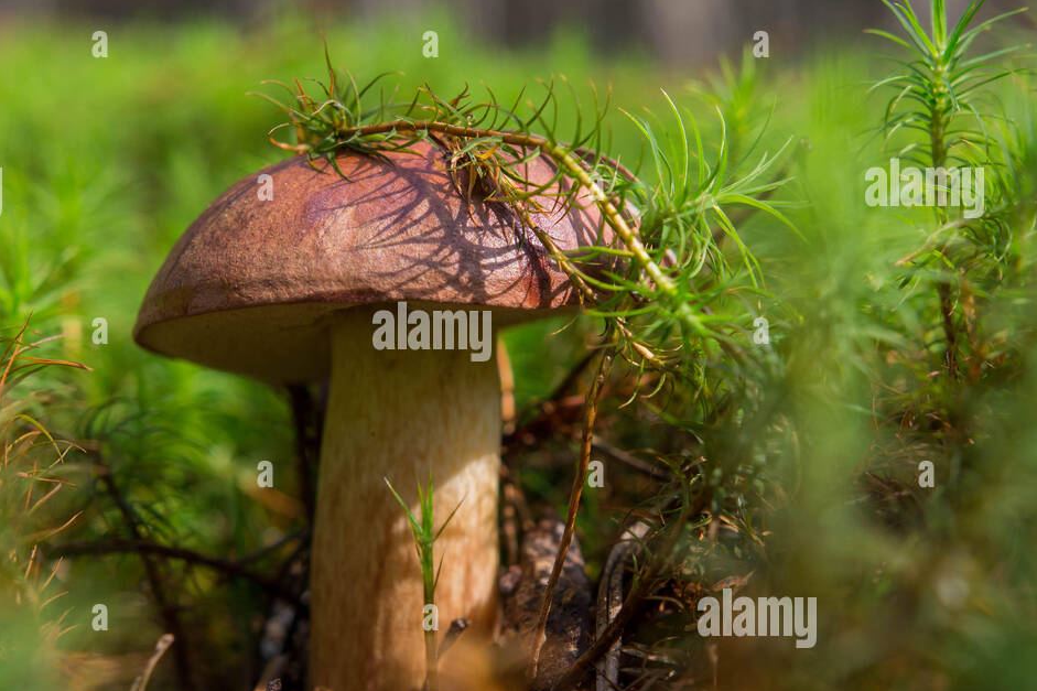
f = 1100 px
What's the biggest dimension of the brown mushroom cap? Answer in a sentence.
The estimate for the length of the brown mushroom cap is 5.1 cm.

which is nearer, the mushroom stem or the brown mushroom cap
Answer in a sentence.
For the mushroom stem versus the brown mushroom cap, closer to the camera is the brown mushroom cap.

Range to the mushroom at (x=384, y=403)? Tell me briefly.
The mushroom at (x=384, y=403) sits 14.2 cm from the camera.

